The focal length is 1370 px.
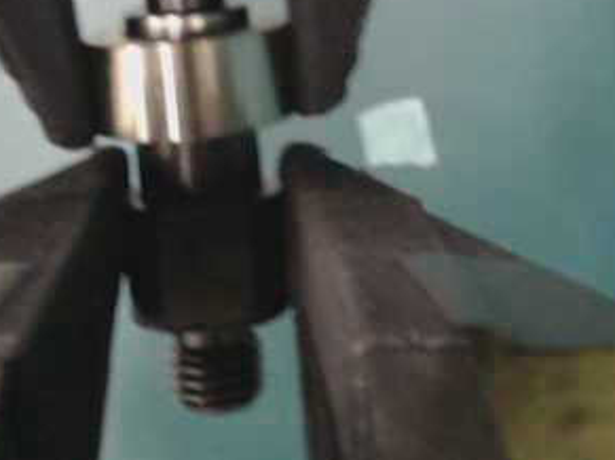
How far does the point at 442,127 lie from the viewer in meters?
0.24

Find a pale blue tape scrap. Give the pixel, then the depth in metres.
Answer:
(400, 131), 0.242 metres

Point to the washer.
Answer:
[182,89]

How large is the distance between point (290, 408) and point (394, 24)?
0.07m

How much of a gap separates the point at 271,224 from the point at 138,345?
0.286ft

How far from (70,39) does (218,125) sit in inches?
0.70

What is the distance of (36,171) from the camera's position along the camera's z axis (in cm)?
24.6

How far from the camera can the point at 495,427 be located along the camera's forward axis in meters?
0.07

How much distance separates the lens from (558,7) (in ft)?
0.81

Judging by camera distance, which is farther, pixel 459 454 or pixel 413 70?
pixel 413 70

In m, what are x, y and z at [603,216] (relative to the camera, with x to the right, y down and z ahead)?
(0.049, -0.002, 0.232)

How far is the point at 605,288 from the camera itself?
22.8 centimetres

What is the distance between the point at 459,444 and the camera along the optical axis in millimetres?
73

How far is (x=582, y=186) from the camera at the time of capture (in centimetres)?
23.5

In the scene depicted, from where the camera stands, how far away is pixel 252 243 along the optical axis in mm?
150

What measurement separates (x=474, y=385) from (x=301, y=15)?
7.3 centimetres

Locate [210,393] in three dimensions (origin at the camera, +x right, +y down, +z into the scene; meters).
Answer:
(-0.011, 0.018, 0.155)

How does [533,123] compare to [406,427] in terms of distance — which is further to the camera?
[533,123]
